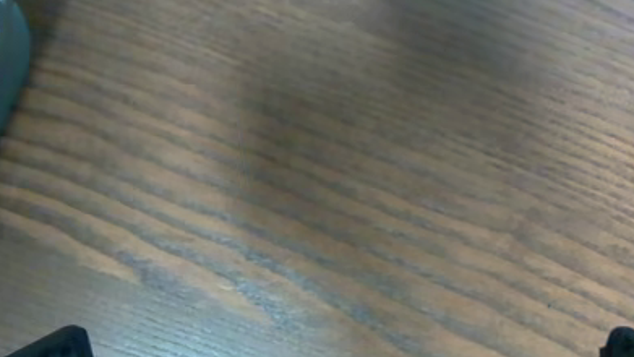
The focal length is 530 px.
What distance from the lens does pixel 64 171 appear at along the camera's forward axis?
23.6cm

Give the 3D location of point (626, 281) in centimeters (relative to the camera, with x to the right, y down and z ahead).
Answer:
(14.4, 4.8, 23.8)

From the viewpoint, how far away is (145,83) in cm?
24.3

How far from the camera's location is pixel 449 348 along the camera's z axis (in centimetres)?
23.0

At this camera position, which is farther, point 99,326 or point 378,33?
point 378,33

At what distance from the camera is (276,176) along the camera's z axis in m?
0.239

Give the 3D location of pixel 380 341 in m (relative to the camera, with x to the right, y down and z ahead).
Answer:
(0.028, 0.071, 0.229)

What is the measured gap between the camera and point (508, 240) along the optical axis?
9.39 inches

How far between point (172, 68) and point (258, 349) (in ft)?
0.431

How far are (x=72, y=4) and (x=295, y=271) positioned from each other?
6.35 inches

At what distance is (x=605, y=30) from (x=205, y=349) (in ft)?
0.806

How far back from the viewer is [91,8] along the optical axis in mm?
248

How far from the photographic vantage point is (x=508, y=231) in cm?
23.9

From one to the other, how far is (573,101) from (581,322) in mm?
105

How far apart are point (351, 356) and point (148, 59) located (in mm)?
161

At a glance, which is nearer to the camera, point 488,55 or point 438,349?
point 438,349

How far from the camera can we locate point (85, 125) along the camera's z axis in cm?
23.9

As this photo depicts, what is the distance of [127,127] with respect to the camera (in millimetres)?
240

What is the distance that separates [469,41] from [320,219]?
0.114 meters

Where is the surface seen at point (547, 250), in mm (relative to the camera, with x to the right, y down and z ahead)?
(107, 33, 239)
